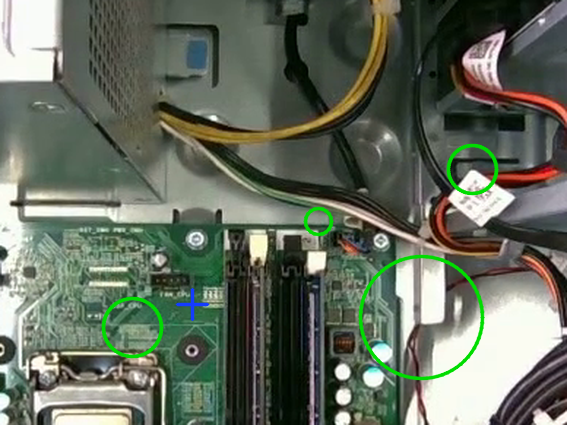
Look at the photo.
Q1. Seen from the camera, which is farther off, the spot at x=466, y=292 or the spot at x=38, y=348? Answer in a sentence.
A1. Of the spot at x=466, y=292 and the spot at x=38, y=348, the camera is farther from the spot at x=466, y=292.

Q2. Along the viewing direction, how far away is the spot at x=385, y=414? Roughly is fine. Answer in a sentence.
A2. The distance between the lens and the spot at x=385, y=414 is 0.23 m.

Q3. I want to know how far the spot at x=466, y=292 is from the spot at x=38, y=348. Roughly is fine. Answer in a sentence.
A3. Going straight from the spot at x=466, y=292 to the spot at x=38, y=348 covers 0.18 m.

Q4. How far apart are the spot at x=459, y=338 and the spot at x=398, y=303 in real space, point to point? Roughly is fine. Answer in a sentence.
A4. The segment joining the spot at x=459, y=338 and the spot at x=398, y=303 has a length of 0.03 m.

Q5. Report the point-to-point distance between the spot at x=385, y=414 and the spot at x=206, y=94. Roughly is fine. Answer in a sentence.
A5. A string stretched from the spot at x=385, y=414 to the spot at x=206, y=94 would measure 0.15 m.

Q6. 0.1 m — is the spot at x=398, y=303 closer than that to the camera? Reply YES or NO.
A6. NO

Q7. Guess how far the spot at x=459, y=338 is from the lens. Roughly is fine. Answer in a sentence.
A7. The camera sees the spot at x=459, y=338 at a depth of 0.25 m.

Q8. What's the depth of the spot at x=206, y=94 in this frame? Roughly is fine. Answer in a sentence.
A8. Seen from the camera, the spot at x=206, y=94 lies at a depth of 0.25 m.

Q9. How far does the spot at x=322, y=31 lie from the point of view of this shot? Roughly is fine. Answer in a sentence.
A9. The spot at x=322, y=31 is at a depth of 0.25 m.

